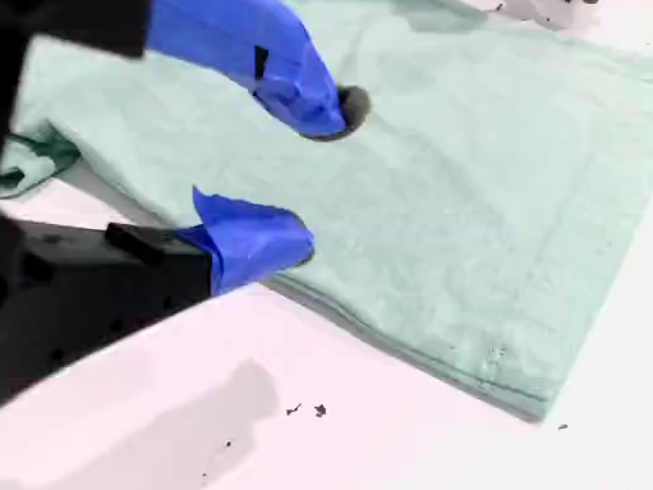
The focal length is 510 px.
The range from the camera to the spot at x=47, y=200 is two hundred seventy-six millimetres.
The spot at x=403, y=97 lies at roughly three hundred sixteen millimetres from the camera.
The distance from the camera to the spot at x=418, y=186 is two hundred seventy millimetres.
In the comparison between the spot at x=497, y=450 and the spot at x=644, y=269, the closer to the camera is the spot at x=497, y=450.
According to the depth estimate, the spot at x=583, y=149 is two hundred eighty-seven millimetres from the camera.
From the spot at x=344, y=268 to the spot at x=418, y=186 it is sixty-six millimetres.
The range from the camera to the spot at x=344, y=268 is two hundred thirty-nine millimetres.
